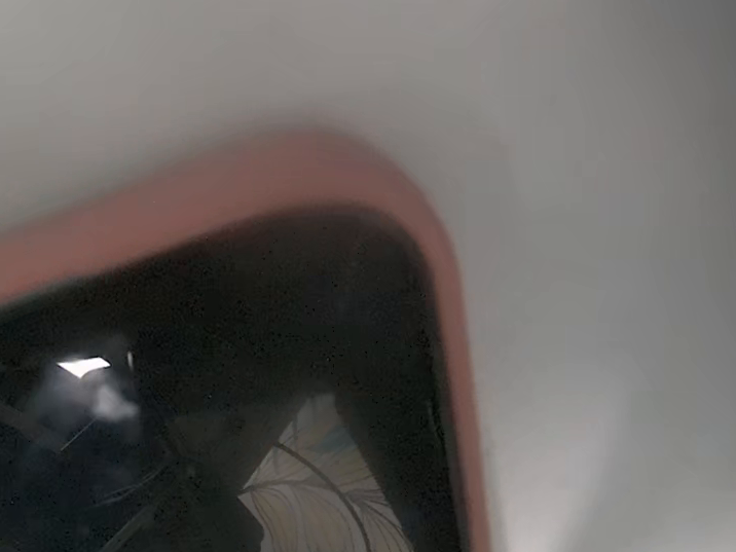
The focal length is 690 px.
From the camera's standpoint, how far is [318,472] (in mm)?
75

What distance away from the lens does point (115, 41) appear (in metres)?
0.055

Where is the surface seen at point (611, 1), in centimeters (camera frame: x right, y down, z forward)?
(1.9, -2.2, 6.8)

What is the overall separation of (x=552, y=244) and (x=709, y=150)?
1.6 cm

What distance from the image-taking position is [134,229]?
6.1 centimetres

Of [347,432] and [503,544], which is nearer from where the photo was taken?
[347,432]

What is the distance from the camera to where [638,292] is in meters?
0.085

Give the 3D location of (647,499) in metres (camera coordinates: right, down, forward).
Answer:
(0.036, 0.029, 0.103)

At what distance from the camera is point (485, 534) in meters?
0.094

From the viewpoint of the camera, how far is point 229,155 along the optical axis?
0.063m

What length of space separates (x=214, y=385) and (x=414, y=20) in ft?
0.117

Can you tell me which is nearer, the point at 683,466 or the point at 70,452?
the point at 70,452

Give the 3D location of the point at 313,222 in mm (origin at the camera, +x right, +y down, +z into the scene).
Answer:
(-6, -4, 65)

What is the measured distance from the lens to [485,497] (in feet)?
0.306

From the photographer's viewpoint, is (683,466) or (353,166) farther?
(683,466)

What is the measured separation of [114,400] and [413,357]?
31 mm

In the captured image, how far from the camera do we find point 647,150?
0.077 meters

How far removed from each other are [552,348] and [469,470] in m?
0.016

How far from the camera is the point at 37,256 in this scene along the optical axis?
0.059 meters

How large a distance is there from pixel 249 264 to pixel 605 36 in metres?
0.036

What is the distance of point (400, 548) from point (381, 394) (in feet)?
0.069
